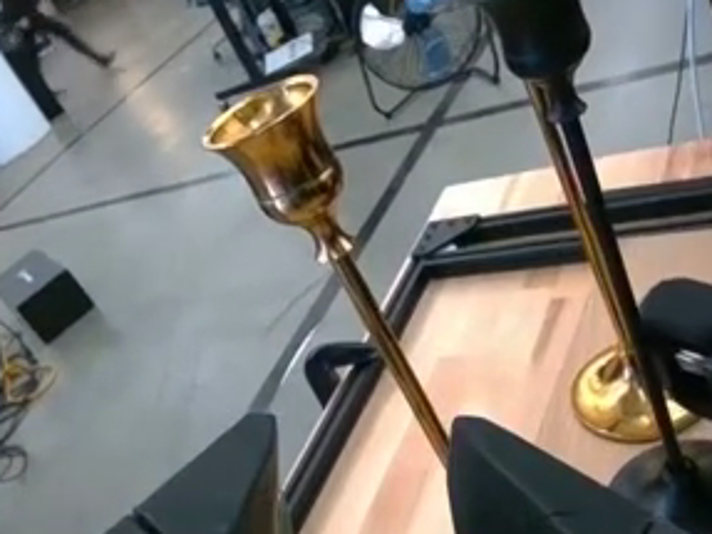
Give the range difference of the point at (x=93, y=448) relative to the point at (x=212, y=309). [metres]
-0.4 m.
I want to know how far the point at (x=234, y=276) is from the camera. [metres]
3.0 m.
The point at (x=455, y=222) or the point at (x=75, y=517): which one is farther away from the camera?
The point at (x=75, y=517).
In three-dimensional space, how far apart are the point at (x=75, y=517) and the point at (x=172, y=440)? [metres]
0.3 m.
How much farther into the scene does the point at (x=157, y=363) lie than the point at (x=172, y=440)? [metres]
0.4 m.
